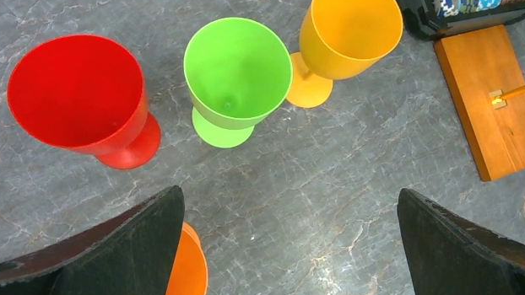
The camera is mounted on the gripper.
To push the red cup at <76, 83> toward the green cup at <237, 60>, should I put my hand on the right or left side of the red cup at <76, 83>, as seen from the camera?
left
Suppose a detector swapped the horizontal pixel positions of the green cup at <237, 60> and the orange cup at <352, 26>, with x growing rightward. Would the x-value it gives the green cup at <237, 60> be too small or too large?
too large
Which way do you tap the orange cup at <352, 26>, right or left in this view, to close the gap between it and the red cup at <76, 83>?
left
